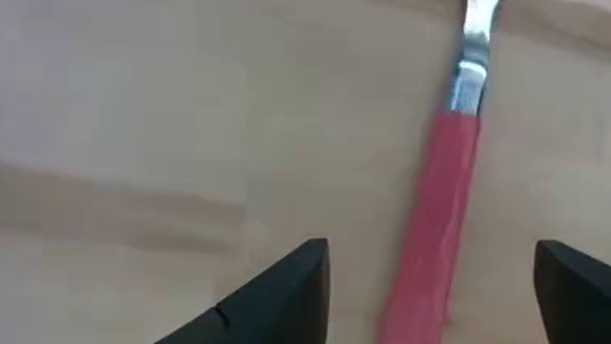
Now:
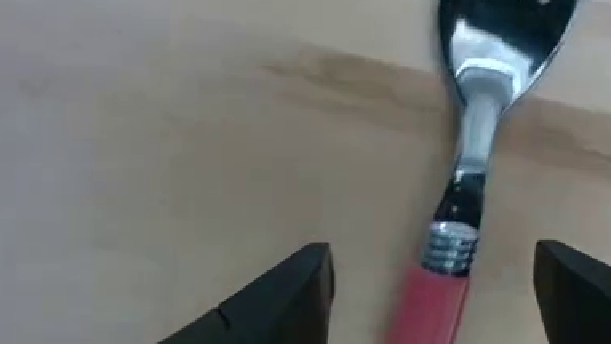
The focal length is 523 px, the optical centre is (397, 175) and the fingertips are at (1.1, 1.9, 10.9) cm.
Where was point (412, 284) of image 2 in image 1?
[437, 126]
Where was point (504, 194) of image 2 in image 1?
[504, 62]
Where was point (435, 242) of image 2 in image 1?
[453, 89]
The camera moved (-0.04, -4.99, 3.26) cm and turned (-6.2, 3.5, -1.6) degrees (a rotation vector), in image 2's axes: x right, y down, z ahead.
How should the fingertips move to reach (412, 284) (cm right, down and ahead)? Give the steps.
Same point in image 1: (437, 126)
Lens distortion: small
With the camera's turn undone = (437, 126) rotated by (6.2, -3.5, 1.6) degrees = (407, 69)
Parallax in y = 69 - 284 = -215 px
Pixels from centre = 69 - 175 = -106 px
Depth = (focal length * move down - pixels from centre * move ahead) / parallax = (523 * (-4.99) - (-106) * 3.26) / (-215) = (-2609.77 - (-345.56)) / (-215) = -2264.21 / (-215) = 10.5 cm
Right of the camera = (x - centre x) * depth / focal length = (412 - 397) * 10.5 / 523 = 0.3 cm
Down from the camera = (y - centre y) * depth / focal length = (284 - 175) * 10.5 / 523 = 2.2 cm
From the fingertips = (right, down, depth) - fingertips = (0.3, 2.2, 10.5) - (1.1, 1.9, 10.9) = (-0.8, 0.3, -0.4) cm
Between the fingers? yes
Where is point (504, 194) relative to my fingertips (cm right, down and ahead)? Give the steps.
Same point in image 1: (504, 62)
Lens distortion: small
With the camera's turn undone = (504, 62) rotated by (6.2, -3.5, 1.6) degrees = (478, 5)
Parallax in y = 5 - 194 = -189 px
Pixels from centre = 5 - 175 = -170 px
Depth = (focal length * move down - pixels from centre * move ahead) / parallax = (523 * (-4.99) - (-170) * 3.26) / (-189) = (-2609.77 - (-554.2)) / (-189) = -2055.57 / (-189) = 10.9 cm
Right of the camera = (x - centre x) * depth / focal length = (504 - 397) * 10.9 / 523 = 2.2 cm
Down from the camera = (y - centre y) * depth / focal length = (194 - 175) * 10.9 / 523 = 0.4 cm
From the fingertips = (right, down, depth) - fingertips = (2.2, 0.4, 10.9) - (1.1, 1.9, 10.9) = (1.1, -1.5, 0.0) cm
Between the fingers? maybe
